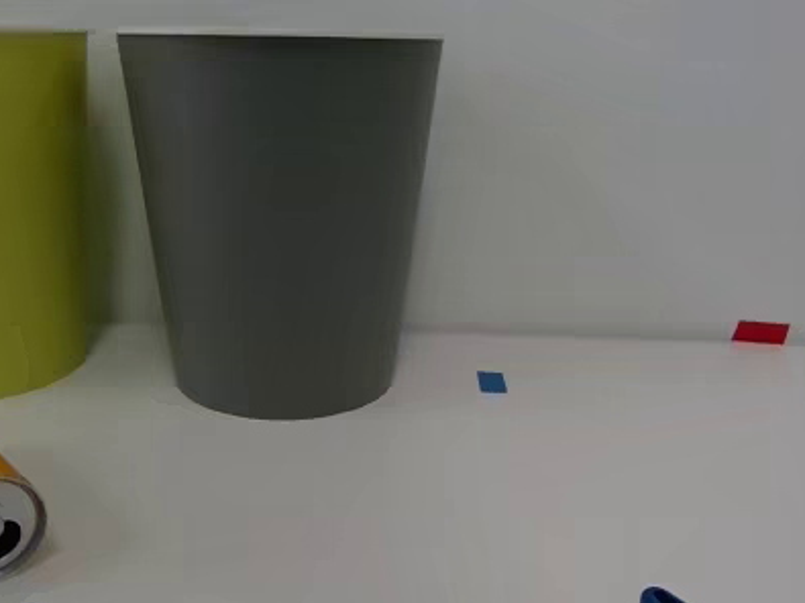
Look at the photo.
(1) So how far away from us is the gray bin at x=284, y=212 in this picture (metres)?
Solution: around 0.449m
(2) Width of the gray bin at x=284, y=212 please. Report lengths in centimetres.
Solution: around 16.4cm
